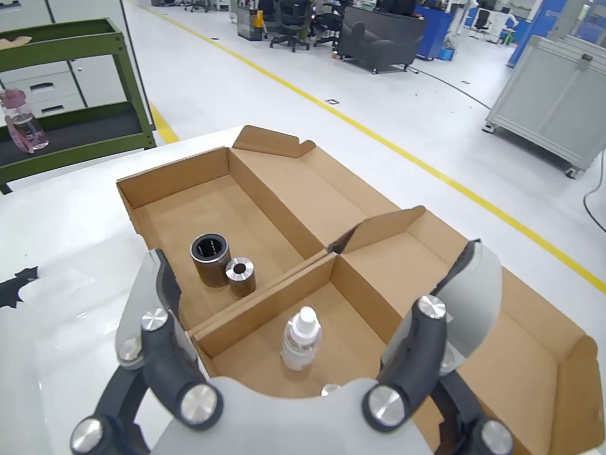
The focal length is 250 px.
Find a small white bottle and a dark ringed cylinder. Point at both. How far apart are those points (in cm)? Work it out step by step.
Small white bottle: at (301, 338), depth: about 23.4 cm
Dark ringed cylinder: at (210, 259), depth: about 32.8 cm
Difference across the image: about 13.6 cm
Depth difference = 32.8 - 23.4 = 9.4 cm
Distance = sqrt(difference across the image^2 + depth difference^2) = sqrt(13.6^2 + 9.4^2) = 16.5 cm
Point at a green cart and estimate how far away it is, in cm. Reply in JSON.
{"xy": [82, 125], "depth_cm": 97.5}
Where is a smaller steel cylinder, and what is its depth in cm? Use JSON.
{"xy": [240, 276], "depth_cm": 33.7}
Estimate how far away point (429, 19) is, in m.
3.01
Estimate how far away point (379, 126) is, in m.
1.97
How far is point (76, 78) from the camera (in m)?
1.32
